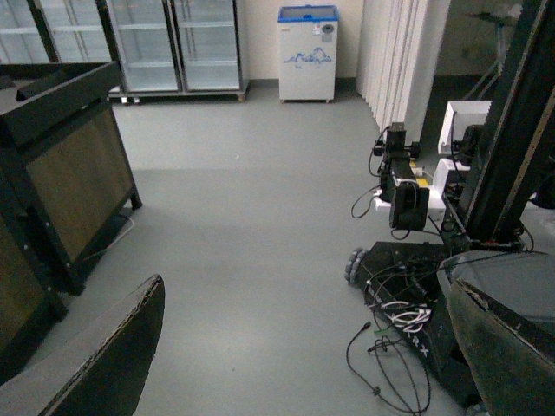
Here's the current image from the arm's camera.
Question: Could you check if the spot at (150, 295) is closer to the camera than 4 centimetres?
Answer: Nope.

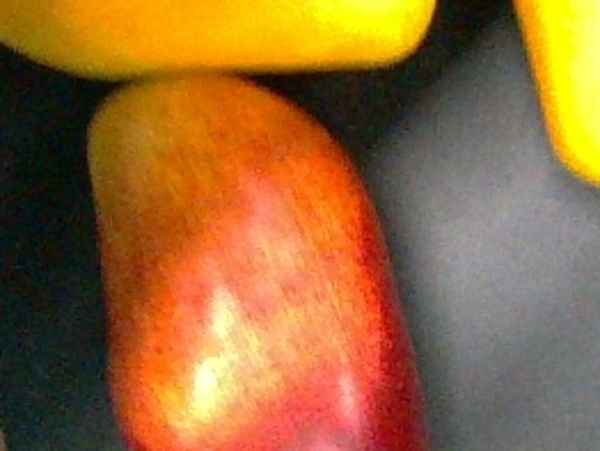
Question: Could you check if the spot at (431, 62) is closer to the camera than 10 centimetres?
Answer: Nope.

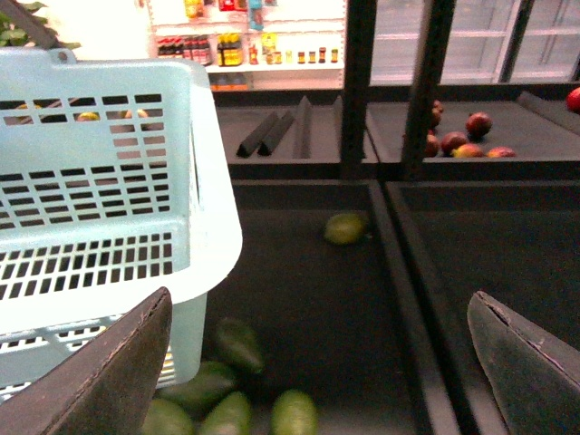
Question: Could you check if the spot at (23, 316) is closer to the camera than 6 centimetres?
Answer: Nope.

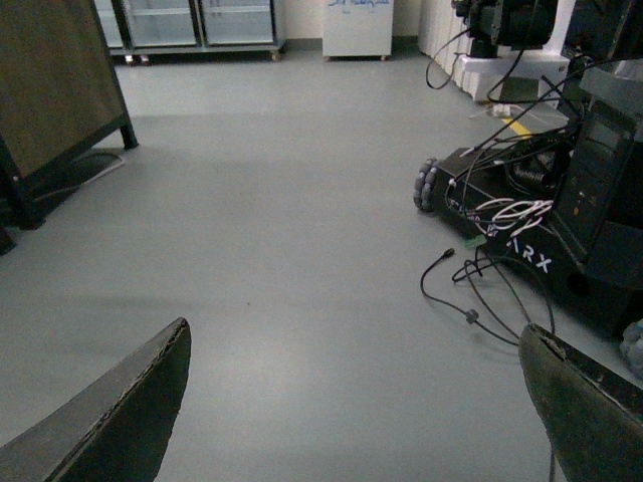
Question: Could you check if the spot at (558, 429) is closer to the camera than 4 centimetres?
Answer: Nope.

